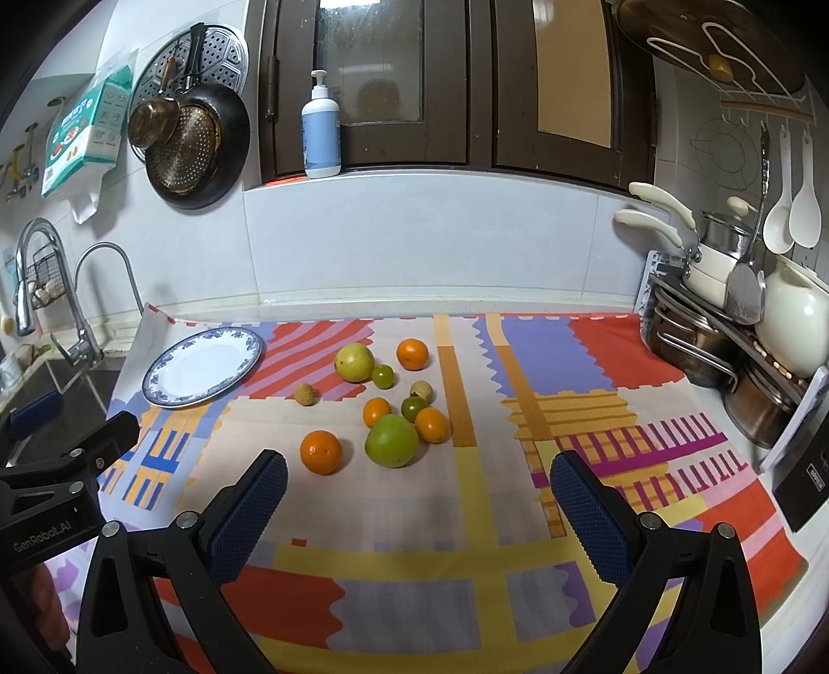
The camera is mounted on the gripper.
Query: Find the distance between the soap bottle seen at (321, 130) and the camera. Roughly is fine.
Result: Around 37 centimetres.
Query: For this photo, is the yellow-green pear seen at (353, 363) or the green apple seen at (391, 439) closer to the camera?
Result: The green apple is nearer the lens.
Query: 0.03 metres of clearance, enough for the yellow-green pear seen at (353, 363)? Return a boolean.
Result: False
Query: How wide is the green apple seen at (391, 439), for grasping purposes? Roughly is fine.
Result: It measures about 5 centimetres.
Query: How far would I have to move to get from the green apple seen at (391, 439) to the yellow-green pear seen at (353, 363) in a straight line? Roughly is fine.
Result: They're about 14 centimetres apart.
